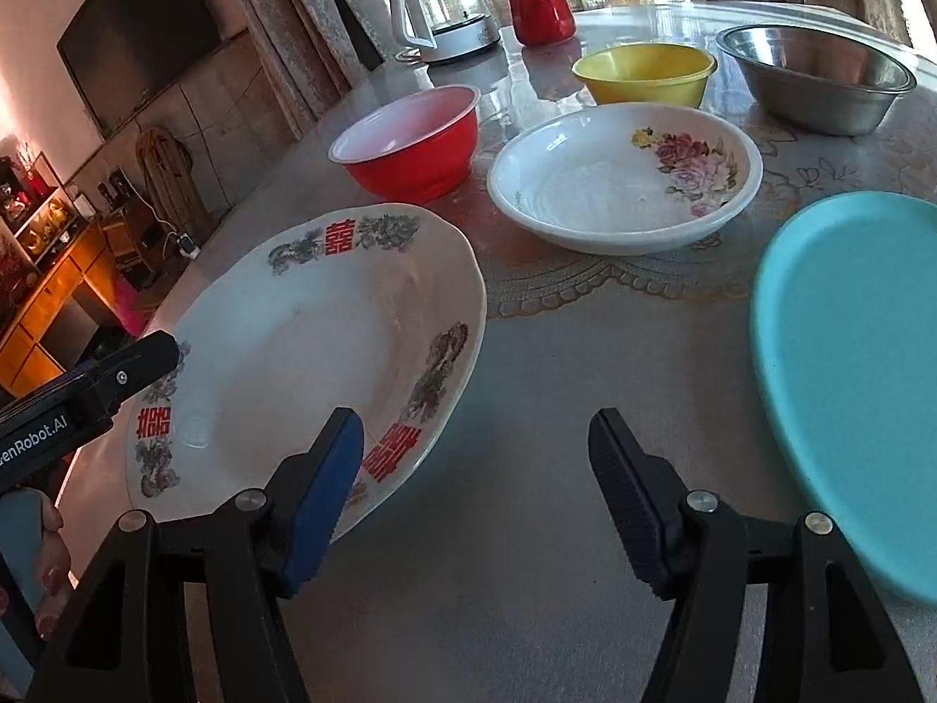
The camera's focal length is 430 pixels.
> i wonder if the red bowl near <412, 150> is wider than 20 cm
no
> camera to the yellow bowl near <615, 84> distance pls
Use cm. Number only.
25.8
